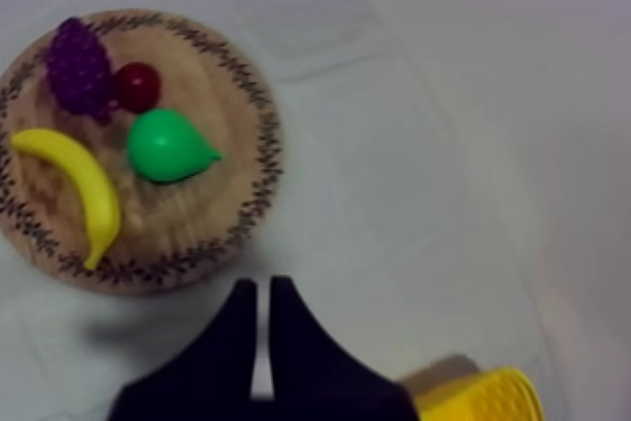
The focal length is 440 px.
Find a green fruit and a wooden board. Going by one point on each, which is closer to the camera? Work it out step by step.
Green fruit: at (170, 151), depth ≈ 34.9 cm
Wooden board: at (191, 218), depth ≈ 38.8 cm
Compare the depths: 34.9 < 38.8
Closer: green fruit
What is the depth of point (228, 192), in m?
0.403
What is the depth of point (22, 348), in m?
0.315
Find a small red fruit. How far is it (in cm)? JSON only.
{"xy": [137, 77], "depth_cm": 36.8}
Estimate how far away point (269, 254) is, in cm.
40.7
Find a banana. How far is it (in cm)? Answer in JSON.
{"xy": [45, 143], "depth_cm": 33.8}
